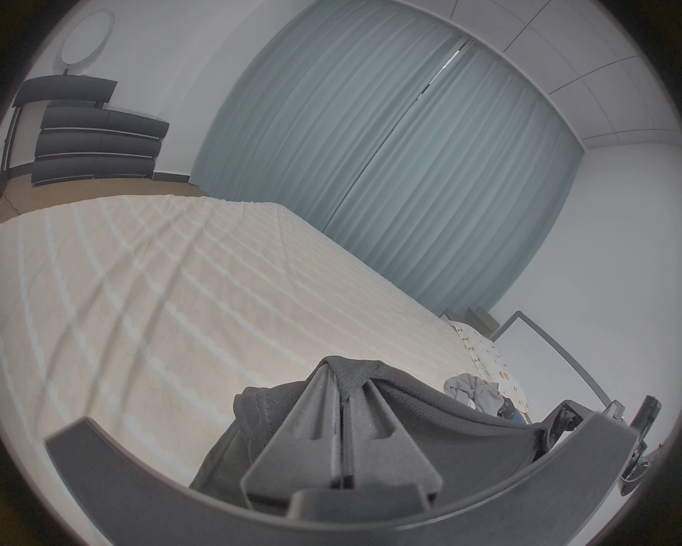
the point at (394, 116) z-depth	44.4 inches.
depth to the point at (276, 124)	50.0 inches.
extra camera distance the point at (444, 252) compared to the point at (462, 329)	9.8 inches.
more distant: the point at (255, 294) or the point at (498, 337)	The point at (498, 337).
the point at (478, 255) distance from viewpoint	52.7 inches.
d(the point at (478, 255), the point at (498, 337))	27.7 inches.
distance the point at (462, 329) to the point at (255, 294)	53.2 inches.
